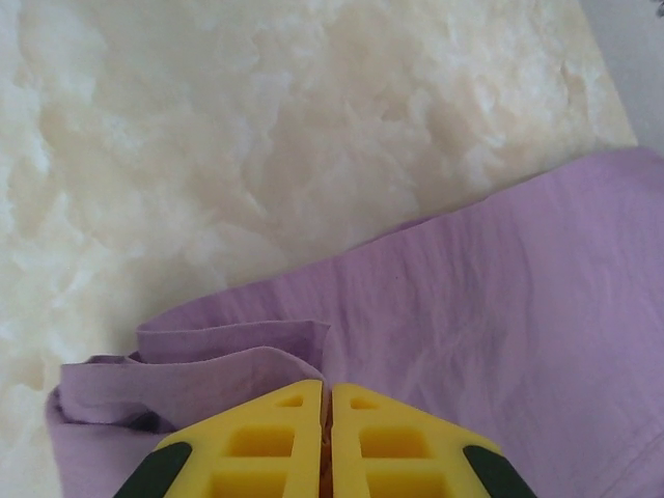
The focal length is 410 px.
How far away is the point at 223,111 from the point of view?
18.9 centimetres

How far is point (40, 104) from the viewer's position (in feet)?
0.52

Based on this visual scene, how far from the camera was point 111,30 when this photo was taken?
0.17 metres

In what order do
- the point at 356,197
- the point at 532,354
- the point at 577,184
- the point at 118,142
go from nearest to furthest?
the point at 118,142, the point at 356,197, the point at 532,354, the point at 577,184

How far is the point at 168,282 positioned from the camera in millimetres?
169

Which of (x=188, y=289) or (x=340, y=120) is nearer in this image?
(x=188, y=289)

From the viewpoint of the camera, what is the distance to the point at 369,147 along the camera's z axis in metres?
0.22

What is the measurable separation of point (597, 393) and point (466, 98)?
0.21m

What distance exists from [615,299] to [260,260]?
24.6 centimetres

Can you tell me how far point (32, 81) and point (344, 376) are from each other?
0.583ft

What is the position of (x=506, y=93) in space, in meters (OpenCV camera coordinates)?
(0.125, -0.109, 0.279)

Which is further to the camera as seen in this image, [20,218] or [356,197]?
[356,197]

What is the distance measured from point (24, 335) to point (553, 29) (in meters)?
0.39

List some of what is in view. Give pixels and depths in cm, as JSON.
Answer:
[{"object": "pants", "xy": [488, 300], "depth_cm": 23.3}]

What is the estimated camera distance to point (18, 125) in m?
0.15

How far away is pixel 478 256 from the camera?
234 mm

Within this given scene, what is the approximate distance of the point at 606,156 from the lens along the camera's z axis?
29.8cm

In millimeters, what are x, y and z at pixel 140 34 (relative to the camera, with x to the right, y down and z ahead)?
(-81, -95, 177)
